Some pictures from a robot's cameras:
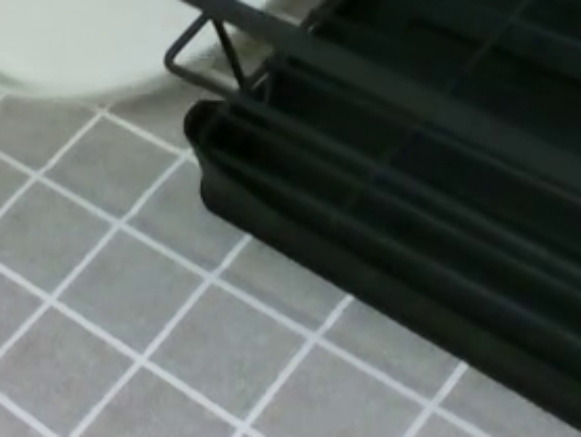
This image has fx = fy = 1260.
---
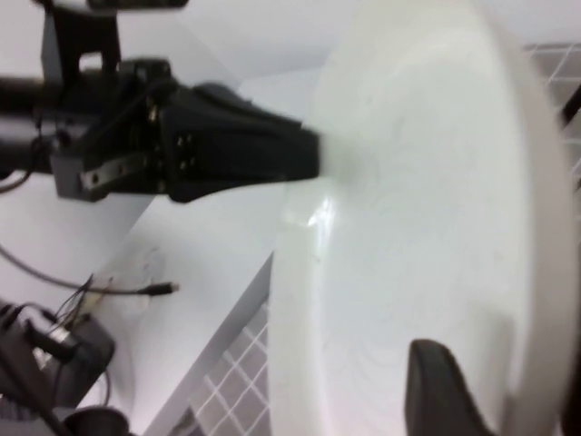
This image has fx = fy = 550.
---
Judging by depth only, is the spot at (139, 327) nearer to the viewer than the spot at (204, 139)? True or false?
false
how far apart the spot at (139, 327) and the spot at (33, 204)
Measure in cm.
33.2 centimeters
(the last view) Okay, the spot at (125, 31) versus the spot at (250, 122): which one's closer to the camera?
the spot at (250, 122)
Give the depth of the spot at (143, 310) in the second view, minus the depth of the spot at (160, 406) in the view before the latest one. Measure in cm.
36.2 centimeters
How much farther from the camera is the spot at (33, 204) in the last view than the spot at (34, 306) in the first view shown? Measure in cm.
47.3 centimeters
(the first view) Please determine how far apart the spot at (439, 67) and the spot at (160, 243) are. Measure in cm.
12.2 centimeters
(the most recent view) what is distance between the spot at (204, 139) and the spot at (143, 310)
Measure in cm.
59.4 centimeters
